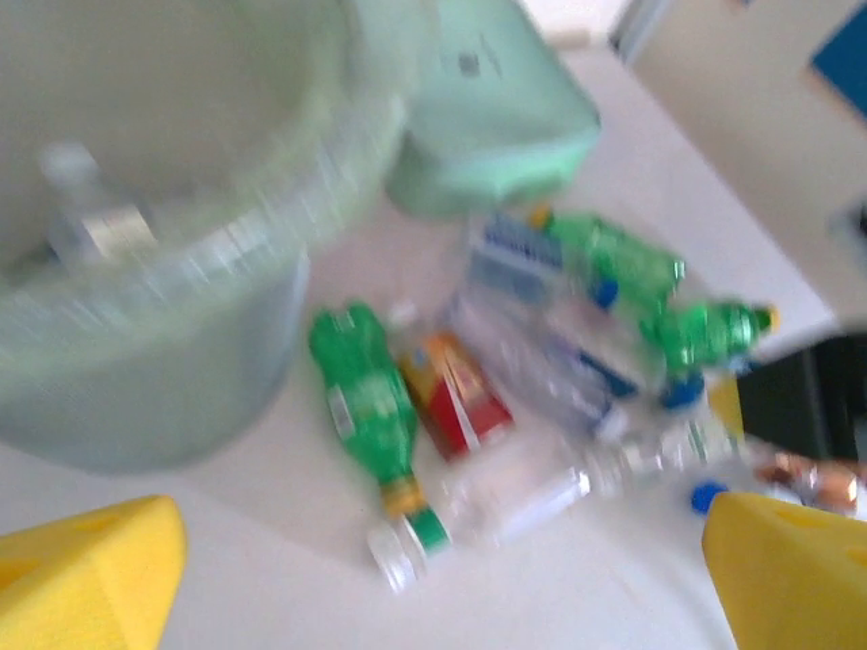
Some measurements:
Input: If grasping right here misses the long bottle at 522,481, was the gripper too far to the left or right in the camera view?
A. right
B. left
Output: B.
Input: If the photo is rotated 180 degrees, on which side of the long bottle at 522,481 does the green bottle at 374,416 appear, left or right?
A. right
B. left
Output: A.
